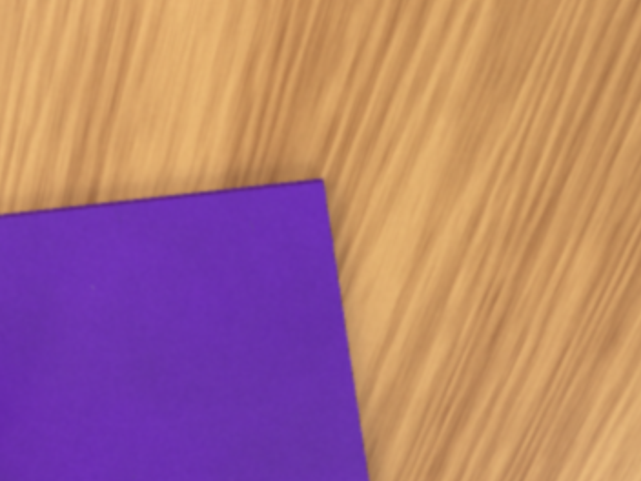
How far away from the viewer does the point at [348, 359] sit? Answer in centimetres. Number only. 23
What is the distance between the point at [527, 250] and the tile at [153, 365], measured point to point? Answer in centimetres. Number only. 10
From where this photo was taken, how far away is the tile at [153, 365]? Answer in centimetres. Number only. 23
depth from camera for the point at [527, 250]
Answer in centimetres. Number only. 22
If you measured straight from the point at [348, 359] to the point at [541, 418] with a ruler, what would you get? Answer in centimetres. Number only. 5
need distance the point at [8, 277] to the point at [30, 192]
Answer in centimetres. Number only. 2
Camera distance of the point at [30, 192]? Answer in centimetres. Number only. 22
